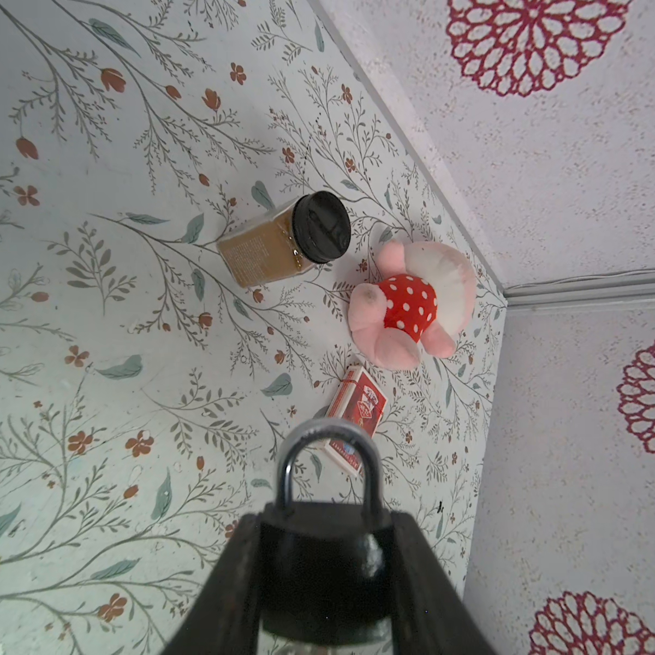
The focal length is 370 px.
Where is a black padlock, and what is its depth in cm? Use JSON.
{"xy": [326, 547], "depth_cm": 8.0}
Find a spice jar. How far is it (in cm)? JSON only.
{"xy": [297, 237], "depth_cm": 23.3}
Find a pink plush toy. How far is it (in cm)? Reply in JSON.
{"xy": [406, 310], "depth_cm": 37.4}
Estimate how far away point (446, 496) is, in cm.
53.2
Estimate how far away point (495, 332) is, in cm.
67.5
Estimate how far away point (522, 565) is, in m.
0.57
